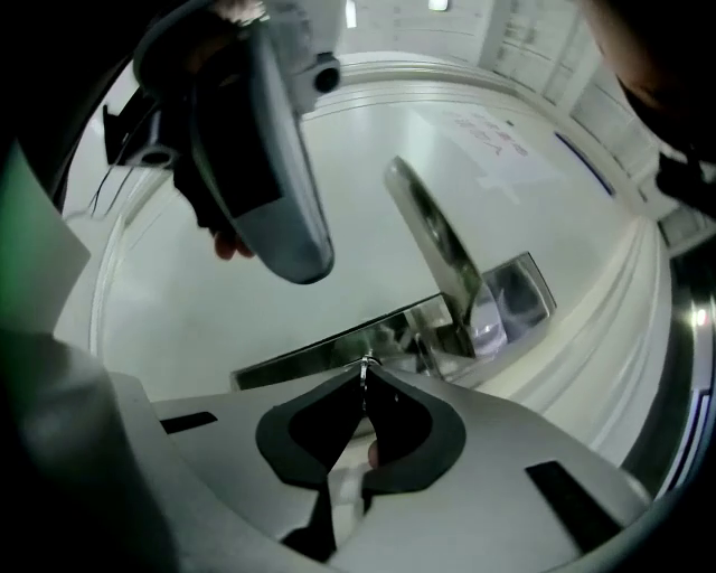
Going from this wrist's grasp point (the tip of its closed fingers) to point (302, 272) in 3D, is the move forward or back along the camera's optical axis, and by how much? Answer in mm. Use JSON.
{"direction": "back", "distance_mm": 40}

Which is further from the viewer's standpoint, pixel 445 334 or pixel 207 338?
pixel 207 338

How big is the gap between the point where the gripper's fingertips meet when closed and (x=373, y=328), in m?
0.03

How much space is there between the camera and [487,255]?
0.468ft

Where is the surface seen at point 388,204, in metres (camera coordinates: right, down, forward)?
(0.031, -0.089, 0.175)

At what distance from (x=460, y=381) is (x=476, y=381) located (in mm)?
13

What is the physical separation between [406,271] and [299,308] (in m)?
0.10

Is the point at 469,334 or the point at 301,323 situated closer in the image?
the point at 469,334

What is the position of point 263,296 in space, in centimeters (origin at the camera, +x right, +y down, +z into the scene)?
(-9.9, 1.1, 15.7)

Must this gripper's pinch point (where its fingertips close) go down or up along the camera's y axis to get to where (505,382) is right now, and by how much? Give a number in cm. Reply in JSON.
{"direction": "down", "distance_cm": 2.6}

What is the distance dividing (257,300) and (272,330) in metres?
0.04

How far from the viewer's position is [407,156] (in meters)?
0.20

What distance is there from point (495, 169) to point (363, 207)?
8.35 inches

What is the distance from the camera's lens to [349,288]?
0.15 meters

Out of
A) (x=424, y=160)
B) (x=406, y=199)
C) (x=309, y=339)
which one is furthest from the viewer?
(x=424, y=160)

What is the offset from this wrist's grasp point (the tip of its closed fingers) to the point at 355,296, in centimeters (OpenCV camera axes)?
(0.2, -4.3, 3.9)

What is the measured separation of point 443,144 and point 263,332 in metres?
0.35

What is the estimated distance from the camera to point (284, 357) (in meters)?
0.13

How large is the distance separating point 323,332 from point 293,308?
38mm

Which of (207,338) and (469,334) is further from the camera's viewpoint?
(207,338)

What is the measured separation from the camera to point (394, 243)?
0.519 feet

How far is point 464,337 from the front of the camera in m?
0.08

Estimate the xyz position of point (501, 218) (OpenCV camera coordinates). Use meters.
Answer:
(0.162, -0.076, 0.154)

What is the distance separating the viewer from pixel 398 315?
0.407 ft

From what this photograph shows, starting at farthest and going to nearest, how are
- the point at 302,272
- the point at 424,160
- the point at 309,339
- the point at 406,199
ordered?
the point at 424,160
the point at 309,339
the point at 406,199
the point at 302,272

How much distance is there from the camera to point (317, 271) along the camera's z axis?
67 millimetres

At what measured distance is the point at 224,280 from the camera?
0.17m
